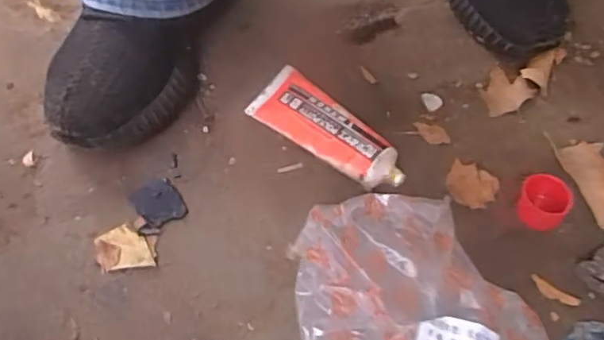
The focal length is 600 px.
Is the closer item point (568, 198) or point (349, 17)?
point (568, 198)

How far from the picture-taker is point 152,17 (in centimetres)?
46.0

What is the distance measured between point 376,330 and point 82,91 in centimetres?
26.6

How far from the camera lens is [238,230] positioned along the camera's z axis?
448mm

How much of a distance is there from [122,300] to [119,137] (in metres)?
0.12

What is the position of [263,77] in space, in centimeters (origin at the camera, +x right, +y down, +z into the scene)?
(-3.2, -8.0, 52.4)

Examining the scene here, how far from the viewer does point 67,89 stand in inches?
17.44

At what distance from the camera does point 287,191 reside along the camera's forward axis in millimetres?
465

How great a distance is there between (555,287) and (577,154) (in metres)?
0.12

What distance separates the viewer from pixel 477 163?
0.47 m

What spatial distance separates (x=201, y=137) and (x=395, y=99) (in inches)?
6.45

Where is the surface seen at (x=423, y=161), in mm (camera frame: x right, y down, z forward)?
(99, -7, 480)

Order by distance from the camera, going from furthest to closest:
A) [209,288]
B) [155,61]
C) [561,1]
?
[561,1] > [155,61] > [209,288]

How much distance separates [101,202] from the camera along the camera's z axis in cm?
45.7

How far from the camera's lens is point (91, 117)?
441 mm

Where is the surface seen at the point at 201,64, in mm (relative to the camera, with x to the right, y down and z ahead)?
(-85, -91, 525)

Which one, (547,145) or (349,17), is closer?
(547,145)

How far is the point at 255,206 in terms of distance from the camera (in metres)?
0.46

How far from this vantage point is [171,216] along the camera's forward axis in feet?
1.48

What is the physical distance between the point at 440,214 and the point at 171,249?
0.631 ft

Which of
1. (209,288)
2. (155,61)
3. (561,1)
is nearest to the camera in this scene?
(209,288)

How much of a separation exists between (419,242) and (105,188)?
0.775 feet
